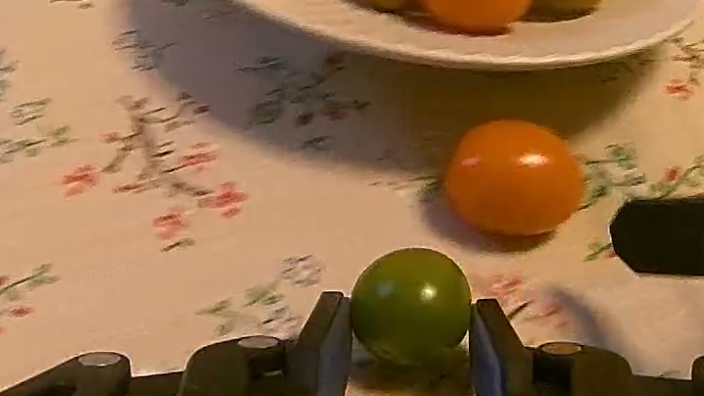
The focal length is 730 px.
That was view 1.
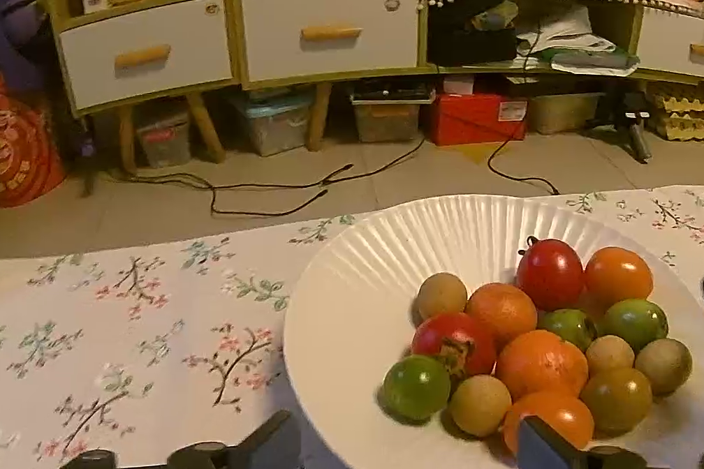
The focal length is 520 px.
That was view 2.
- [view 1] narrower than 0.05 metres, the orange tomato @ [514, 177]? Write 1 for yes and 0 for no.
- 1
